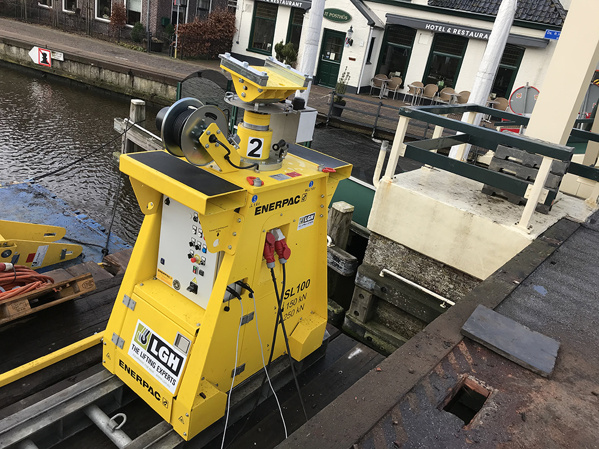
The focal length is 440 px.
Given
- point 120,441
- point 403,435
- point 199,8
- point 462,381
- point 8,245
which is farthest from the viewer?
point 199,8

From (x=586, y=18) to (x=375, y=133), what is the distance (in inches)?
382

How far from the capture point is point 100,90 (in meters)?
17.8

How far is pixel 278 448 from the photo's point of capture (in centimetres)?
204

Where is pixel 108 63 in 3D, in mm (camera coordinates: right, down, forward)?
(-7435, -6271, 17203)

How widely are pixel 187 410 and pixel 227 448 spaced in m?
0.56

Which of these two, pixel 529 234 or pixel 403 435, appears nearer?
pixel 403 435

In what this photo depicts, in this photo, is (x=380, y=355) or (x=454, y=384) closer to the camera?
(x=454, y=384)

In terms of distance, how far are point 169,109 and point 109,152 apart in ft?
33.8

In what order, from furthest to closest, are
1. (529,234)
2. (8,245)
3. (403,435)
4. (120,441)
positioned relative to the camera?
(8,245)
(529,234)
(120,441)
(403,435)

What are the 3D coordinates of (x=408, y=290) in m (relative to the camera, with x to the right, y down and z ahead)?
(1.30, 0.79, 5.29)

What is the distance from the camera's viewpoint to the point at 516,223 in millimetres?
4609

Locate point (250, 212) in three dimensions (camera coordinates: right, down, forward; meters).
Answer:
(-0.34, -0.08, 3.08)

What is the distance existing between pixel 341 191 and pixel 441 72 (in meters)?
13.9

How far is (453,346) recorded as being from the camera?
2.83 m

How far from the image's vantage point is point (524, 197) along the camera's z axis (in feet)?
15.0

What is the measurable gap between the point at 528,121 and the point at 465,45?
14445mm

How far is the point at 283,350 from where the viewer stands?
4125mm

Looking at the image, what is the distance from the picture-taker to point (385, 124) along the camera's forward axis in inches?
592

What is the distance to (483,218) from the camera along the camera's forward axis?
4.59 m

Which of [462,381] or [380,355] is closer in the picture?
[462,381]

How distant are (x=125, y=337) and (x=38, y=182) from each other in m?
7.84

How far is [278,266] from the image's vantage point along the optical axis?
3.63m
